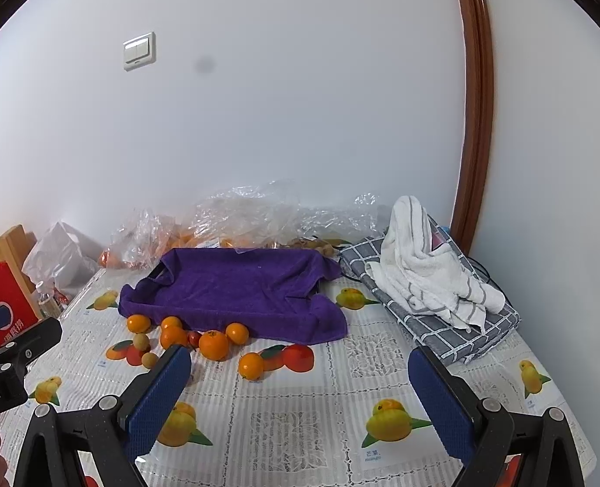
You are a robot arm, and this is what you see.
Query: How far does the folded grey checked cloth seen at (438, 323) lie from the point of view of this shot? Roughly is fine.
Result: 35 cm
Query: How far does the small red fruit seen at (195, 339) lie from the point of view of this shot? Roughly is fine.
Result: 34 cm
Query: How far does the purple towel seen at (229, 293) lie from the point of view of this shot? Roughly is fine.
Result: 46 cm
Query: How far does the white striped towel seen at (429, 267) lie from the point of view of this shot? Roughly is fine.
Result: 38 cm
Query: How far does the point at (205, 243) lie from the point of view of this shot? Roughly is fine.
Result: 57 cm
